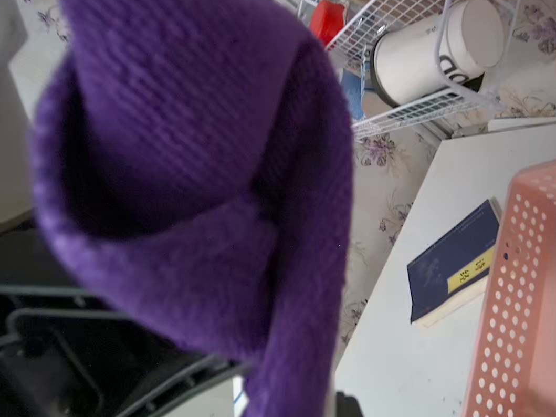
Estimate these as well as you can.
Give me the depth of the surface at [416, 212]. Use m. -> 0.695 metres
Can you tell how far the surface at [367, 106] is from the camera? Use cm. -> 44.2 centimetres
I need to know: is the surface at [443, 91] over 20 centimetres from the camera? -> Yes
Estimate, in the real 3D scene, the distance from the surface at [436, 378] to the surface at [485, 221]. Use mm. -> 229 millimetres
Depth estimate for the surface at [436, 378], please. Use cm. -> 47.5 centimetres
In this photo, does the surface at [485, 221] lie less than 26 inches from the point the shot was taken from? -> Yes
